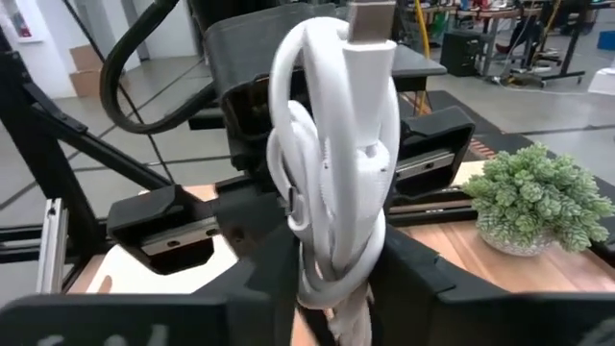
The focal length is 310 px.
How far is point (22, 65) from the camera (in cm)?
36.1
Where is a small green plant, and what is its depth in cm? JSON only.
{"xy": [532, 191], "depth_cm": 35.1}
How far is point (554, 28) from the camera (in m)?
3.76
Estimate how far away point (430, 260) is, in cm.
7.2
